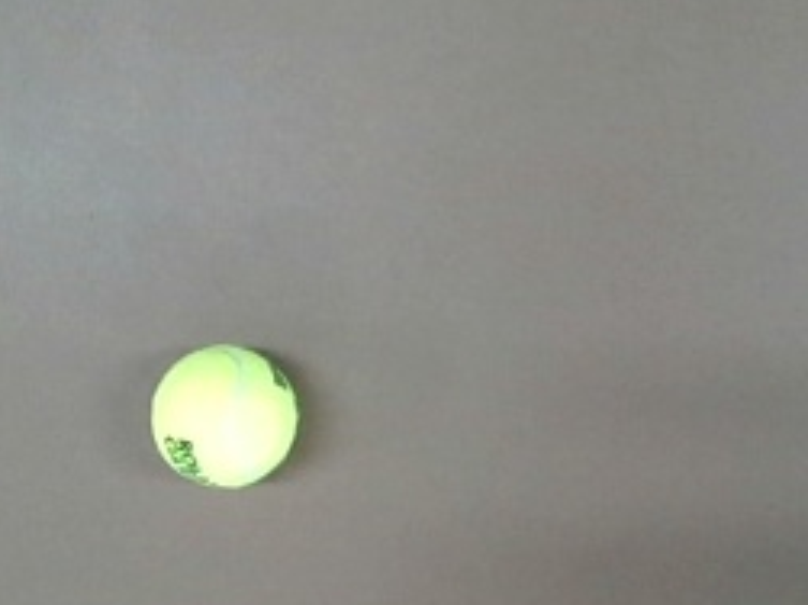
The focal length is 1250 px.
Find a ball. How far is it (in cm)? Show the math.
Location: (226, 413)
Opposite edges: (152, 416), (297, 416)
Span in the image = 297 - 152 = 145 px
Physical span: about 6.8 cm
Distance from the camera = focal length * physical span / span in the image = 1250 * 6.8 / 145 = 58.6 cm
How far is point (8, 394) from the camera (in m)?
0.633
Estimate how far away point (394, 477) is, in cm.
63.6
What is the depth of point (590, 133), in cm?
61.5
